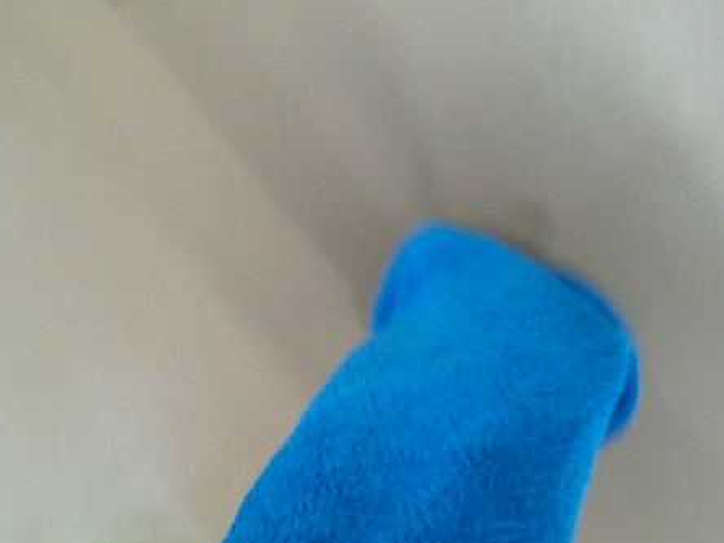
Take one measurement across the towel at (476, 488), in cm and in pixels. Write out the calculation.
Actual size ≈ 7.6 cm
Opposite edges: (306, 411), (573, 532)
Apparent size = sqrt((573 - 306)^2 + (532 - 411)^2) = 293 px
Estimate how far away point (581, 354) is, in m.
0.208
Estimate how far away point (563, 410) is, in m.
0.178
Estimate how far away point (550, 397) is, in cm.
18.2
